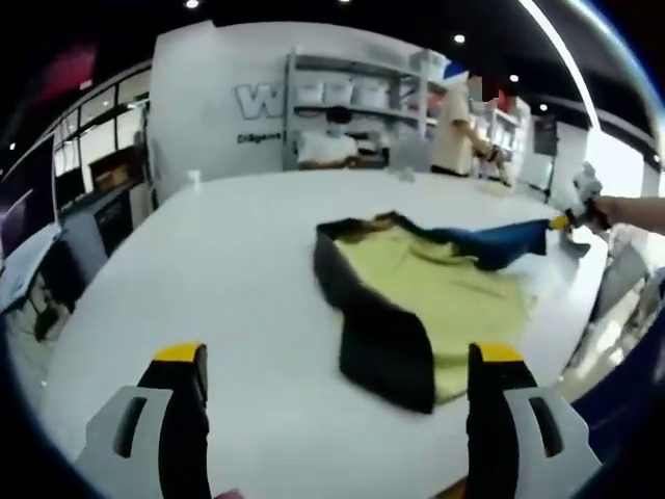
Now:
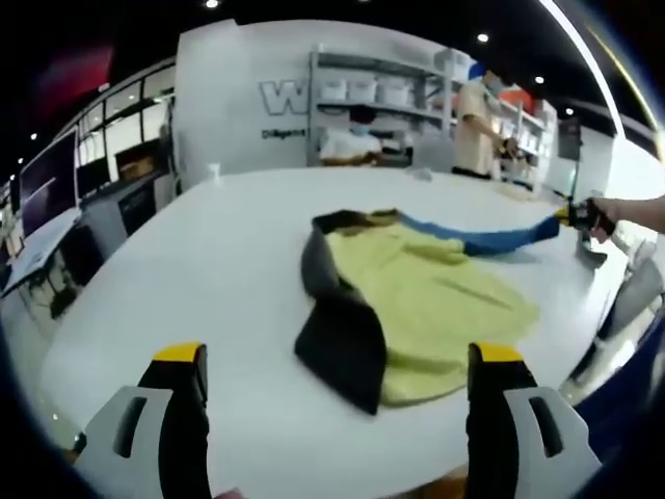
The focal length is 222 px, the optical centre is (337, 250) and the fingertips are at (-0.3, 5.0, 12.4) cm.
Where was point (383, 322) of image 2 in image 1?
[425, 326]
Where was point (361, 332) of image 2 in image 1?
[403, 337]
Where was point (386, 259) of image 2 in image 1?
[396, 262]
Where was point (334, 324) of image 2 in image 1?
[371, 334]
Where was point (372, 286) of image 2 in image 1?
[392, 290]
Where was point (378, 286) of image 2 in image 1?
[398, 289]
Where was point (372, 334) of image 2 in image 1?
[416, 338]
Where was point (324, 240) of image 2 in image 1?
[336, 247]
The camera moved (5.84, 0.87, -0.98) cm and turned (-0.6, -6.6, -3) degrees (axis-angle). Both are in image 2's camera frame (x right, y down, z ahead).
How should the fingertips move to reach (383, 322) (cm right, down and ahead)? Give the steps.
Same point in image 1: (425, 326)
Lens distortion: too large to triangulate
Estimated depth ≈ 22.9 cm
Right of the camera ≈ 5.1 cm
Down from the camera ≈ 7.9 cm
From the fingertips = (right, down, depth) − fingertips = (5.1, 7.9, 22.9) − (-0.3, 5.0, 12.4) = (5.4, 2.9, 10.5) cm
If I closed now, would that point be between the fingertips? no
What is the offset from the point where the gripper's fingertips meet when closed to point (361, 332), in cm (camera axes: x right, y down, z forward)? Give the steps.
Same point in image 1: (403, 337)
Lens distortion: too large to triangulate
Estimated depth ≈ 21.2 cm
Right of the camera ≈ 2.4 cm
Down from the camera ≈ 8.3 cm
From the fingertips = (right, down, depth) − fingertips = (2.4, 8.3, 21.2) − (-0.3, 5.0, 12.4) = (2.7, 3.3, 8.8) cm
If I closed now, would that point be between the fingertips? no
